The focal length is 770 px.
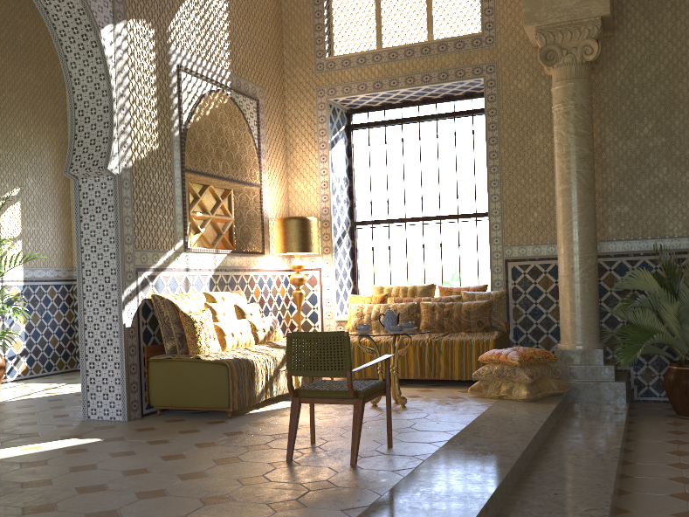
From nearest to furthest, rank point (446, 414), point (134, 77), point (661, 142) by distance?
point (446, 414) < point (134, 77) < point (661, 142)

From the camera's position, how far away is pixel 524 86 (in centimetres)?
1280

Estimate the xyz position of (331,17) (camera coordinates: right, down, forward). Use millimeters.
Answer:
(-245, -4394, 14357)

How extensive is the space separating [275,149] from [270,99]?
89 centimetres

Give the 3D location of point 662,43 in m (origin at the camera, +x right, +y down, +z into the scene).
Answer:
(4.83, -3.27, 12.07)

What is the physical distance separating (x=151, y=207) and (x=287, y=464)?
4.69 metres

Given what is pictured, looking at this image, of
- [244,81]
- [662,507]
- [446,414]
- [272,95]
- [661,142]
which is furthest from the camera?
[272,95]

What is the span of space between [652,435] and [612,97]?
17.9ft

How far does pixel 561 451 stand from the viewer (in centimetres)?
798

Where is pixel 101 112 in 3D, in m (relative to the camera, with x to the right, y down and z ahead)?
(-3.06, -1.84, 9.74)

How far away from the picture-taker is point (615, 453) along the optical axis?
7832mm

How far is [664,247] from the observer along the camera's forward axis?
11108 millimetres

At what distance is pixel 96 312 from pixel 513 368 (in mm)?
5527

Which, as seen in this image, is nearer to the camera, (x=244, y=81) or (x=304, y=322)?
(x=244, y=81)

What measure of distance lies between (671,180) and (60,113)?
11786mm

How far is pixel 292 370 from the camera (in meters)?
7.16

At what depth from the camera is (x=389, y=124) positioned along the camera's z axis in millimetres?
14685

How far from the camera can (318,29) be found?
46.5ft

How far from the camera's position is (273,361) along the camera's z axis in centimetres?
1051

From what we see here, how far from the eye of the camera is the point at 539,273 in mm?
12656

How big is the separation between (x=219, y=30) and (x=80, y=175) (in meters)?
3.81

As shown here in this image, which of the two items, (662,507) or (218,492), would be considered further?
(662,507)

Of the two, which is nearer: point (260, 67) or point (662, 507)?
point (662, 507)
